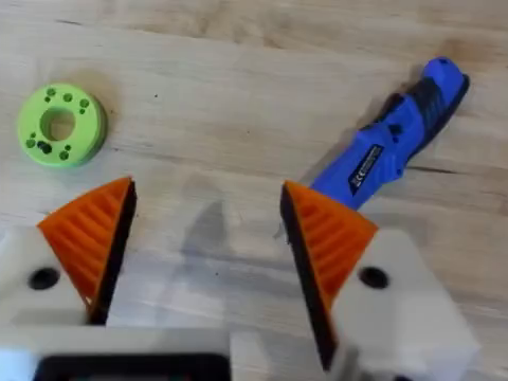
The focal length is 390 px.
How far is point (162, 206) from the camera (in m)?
0.397
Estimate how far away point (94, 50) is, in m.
0.423
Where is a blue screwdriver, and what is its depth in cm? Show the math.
Pixel: (392, 143)
Endpoints: (375, 119), (414, 154)
Apparent size = sqrt((414 - 375)^2 + (154 - 119)^2) = 52 px
Real size: about 4.6 cm
Distance = focal length * real size / apparent size = 390 * 4.6 / 52 = 34.5 cm
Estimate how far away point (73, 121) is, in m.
0.411
